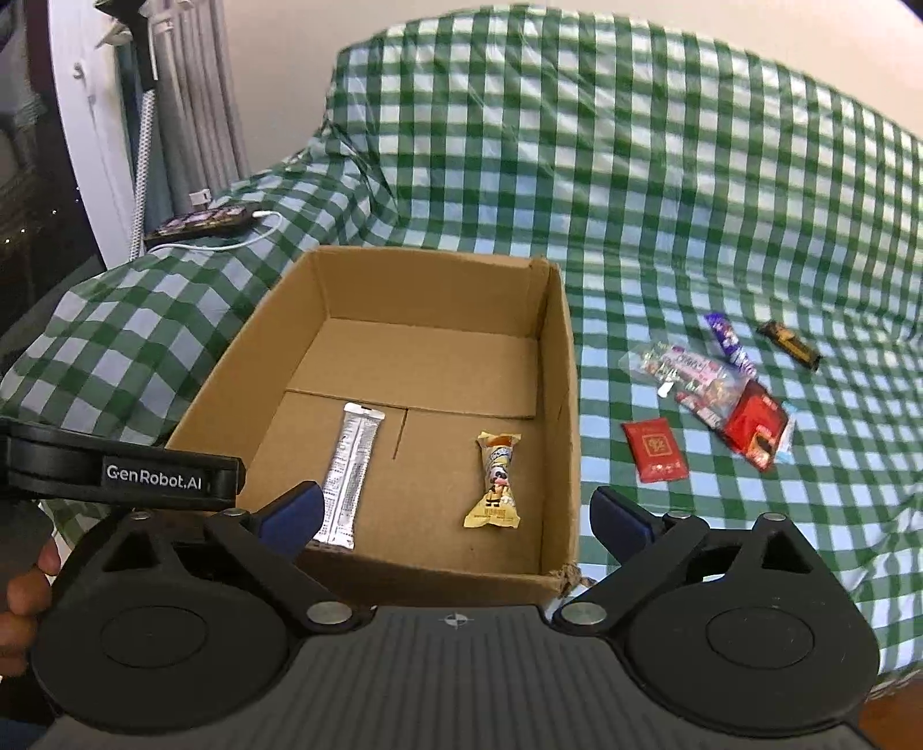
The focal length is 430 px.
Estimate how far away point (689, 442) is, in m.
0.415
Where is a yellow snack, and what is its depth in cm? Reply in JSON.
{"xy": [496, 482], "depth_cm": 31.2}
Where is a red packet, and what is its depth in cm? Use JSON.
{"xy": [655, 450], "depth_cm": 40.4}
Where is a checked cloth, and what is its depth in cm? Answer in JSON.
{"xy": [664, 202], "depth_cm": 59.7}
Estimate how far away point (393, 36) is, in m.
0.552
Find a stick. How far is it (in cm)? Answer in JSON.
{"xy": [349, 473], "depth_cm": 35.1}
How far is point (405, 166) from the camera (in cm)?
66.8
